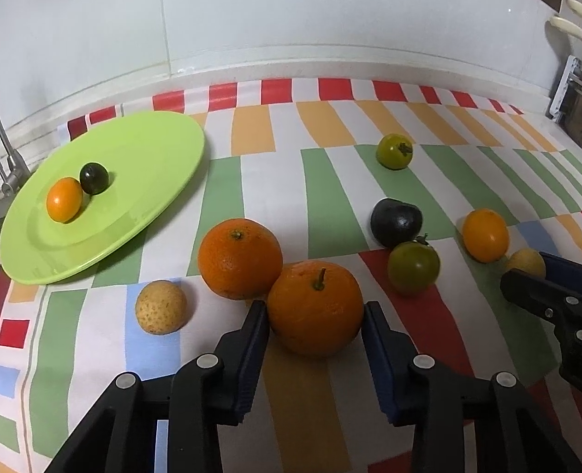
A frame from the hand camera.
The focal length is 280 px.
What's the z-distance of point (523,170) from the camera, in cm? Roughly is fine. It's roughly 23 centimetres from the lens.
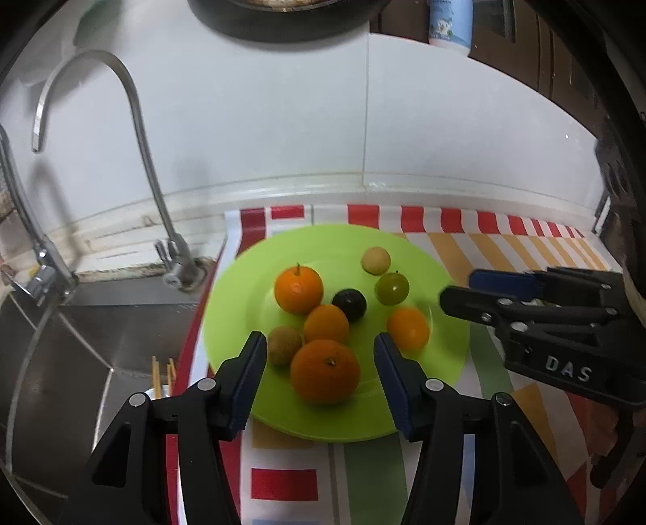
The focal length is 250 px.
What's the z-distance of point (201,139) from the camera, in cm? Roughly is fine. It's roughly 24 centimetres from the lens.
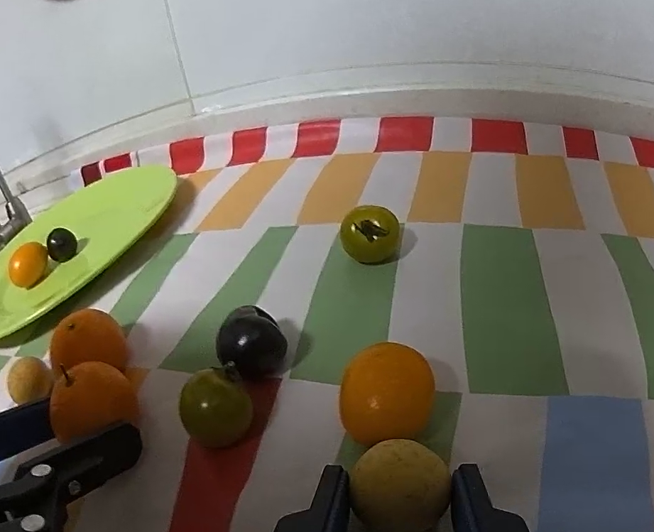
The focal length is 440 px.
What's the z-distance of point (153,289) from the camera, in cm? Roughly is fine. It's roughly 25 centimetres from the lens.
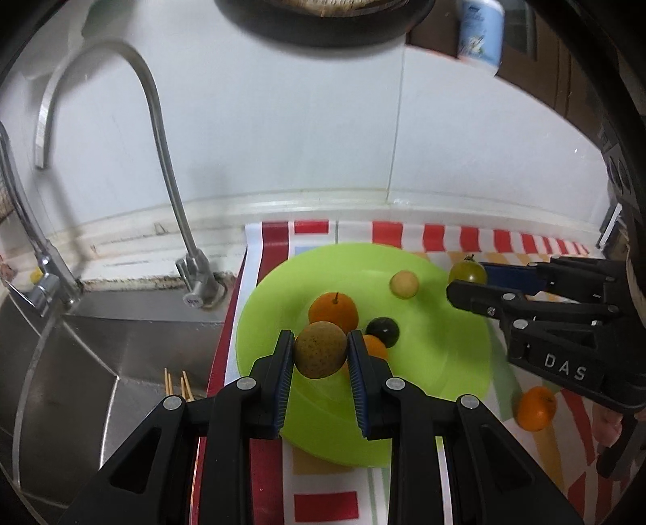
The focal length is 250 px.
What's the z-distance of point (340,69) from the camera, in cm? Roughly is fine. It's roughly 19 centimetres from the lens.
